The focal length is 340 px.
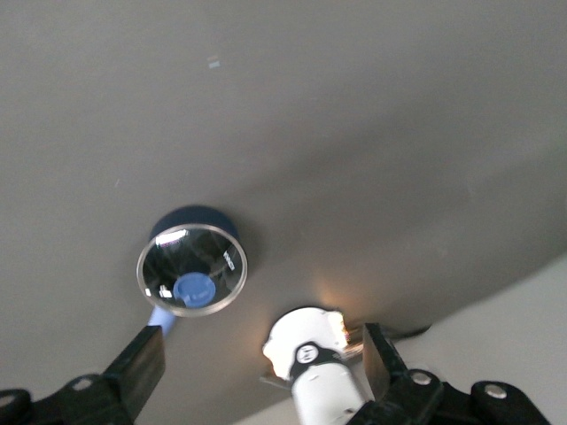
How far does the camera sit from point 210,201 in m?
0.593

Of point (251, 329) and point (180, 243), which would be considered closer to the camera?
point (180, 243)

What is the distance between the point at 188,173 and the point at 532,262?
0.853 metres

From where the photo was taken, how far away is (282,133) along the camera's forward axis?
0.572m

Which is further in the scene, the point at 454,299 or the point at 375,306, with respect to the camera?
the point at 454,299

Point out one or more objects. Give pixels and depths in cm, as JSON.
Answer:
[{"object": "saucepan", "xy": [192, 270], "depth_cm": 54.1}]

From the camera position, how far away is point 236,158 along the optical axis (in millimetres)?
573

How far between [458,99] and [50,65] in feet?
2.139

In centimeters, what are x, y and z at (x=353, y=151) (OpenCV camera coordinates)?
(11.9, -11.5, 61.6)

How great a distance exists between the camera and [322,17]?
0.511 m

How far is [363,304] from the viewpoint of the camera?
78.1 centimetres

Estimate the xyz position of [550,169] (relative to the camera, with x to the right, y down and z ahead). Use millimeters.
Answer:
(576, -102, 742)

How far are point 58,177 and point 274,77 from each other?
36.5 cm

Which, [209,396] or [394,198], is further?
[209,396]

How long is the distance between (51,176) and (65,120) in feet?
0.297

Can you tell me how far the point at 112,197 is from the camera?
55.2 centimetres

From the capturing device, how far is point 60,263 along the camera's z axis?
57.9 centimetres

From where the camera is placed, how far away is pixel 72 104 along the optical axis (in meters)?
0.483
